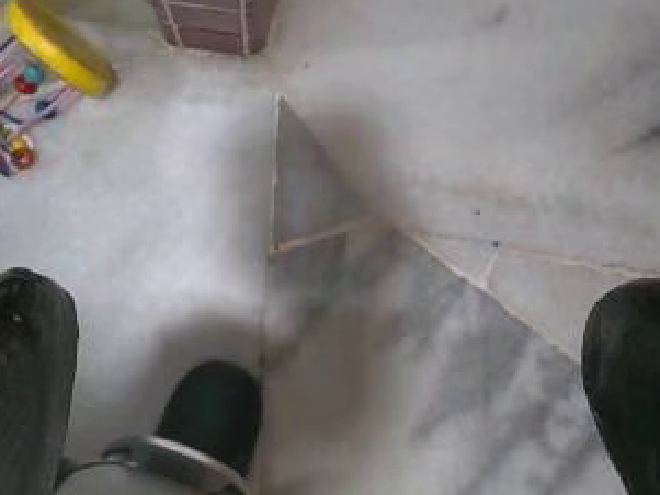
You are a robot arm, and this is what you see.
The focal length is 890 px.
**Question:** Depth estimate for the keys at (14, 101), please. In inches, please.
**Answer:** 25.4 in

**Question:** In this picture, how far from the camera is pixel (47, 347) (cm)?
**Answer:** 8.9 cm

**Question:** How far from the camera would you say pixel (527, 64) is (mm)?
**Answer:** 685 mm

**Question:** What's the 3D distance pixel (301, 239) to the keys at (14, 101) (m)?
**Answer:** 0.238 m

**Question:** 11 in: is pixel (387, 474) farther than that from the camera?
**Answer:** yes

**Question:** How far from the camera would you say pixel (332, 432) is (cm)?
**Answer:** 65.7 cm

